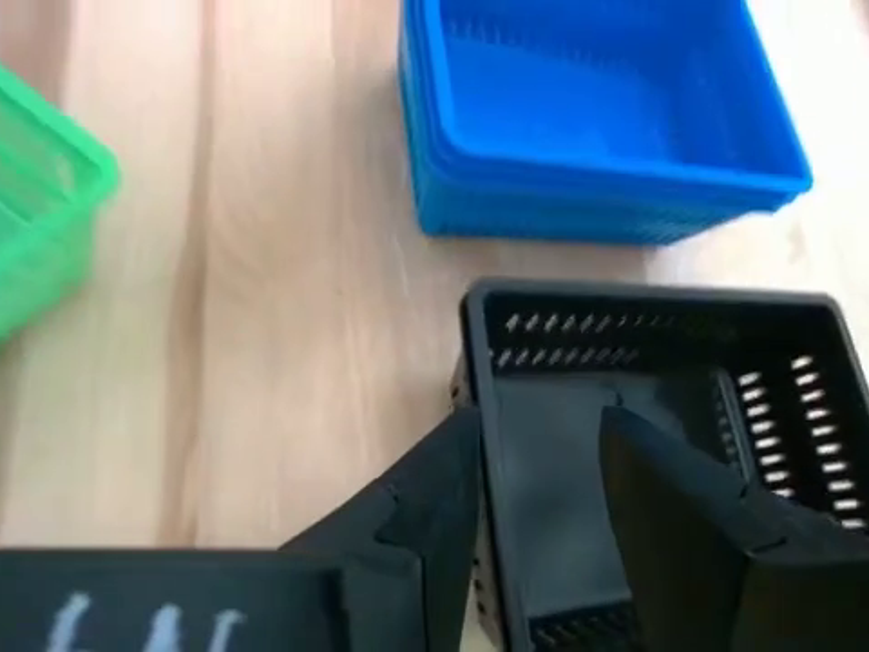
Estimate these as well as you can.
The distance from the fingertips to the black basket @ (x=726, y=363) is seventeen centimetres.
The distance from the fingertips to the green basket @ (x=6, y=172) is sixteen centimetres.
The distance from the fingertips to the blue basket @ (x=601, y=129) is twenty-one centimetres.
